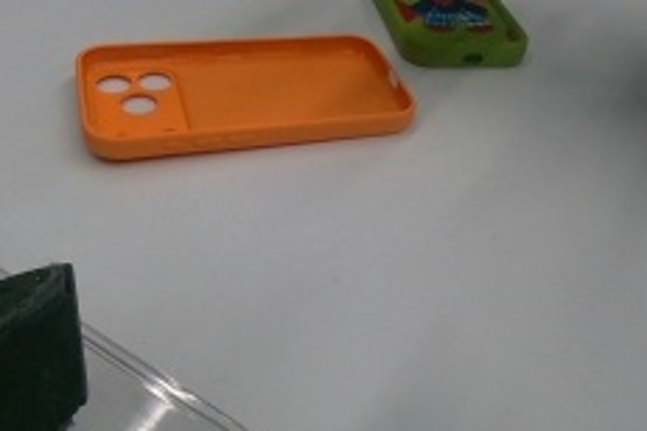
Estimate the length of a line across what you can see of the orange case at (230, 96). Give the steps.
True size ≈ 15.8 cm
Opposite edges: (81, 104), (405, 88)
Apparent size = √((405 - 81)² + (104 - 88)²) = 324 px
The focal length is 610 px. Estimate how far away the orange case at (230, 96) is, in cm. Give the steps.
Depth = focal length · true size / apparent size = 610 · 15.8 / 324 = 29.7 cm
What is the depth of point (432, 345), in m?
0.217
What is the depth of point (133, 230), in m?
0.237
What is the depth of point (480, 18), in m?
0.361
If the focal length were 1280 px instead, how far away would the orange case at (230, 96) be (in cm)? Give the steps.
Depth = focal length · true size / apparent size = 1280 · 15.8 / 324 = 62.4 cm
